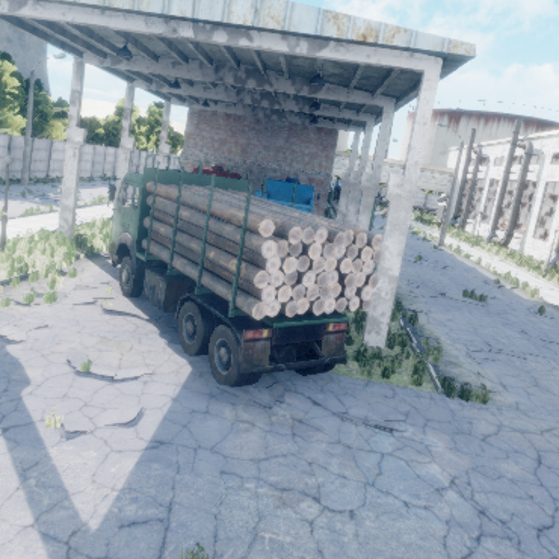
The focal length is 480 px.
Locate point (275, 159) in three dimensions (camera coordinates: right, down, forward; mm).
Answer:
(-304, -8512, 33189)

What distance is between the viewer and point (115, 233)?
15047 mm

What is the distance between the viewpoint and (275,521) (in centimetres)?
668

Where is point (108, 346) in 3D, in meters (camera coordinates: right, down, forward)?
(-3.90, 1.48, 10.98)

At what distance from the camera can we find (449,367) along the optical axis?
1345 cm

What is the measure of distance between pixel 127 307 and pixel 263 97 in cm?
1589

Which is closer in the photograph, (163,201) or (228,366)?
(228,366)

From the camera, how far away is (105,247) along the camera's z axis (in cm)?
1968

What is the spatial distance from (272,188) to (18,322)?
19.2m

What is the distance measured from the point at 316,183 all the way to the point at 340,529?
28.5m

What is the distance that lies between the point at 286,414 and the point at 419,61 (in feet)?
30.8

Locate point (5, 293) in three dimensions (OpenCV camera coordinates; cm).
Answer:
(-758, 35, 1312)

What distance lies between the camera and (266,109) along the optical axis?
31742 mm

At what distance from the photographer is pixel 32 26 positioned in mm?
15647

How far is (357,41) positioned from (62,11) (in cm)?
806

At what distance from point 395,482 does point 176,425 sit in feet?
12.1

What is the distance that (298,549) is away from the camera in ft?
20.7

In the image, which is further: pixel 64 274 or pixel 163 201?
pixel 64 274

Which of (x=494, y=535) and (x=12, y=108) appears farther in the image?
(x=12, y=108)

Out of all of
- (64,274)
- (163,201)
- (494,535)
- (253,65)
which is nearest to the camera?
(494,535)

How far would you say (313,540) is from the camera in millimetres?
6501

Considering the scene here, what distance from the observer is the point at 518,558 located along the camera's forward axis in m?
6.89

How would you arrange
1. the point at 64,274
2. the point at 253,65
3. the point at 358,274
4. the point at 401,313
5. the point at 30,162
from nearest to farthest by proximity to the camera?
1. the point at 358,274
2. the point at 64,274
3. the point at 401,313
4. the point at 253,65
5. the point at 30,162
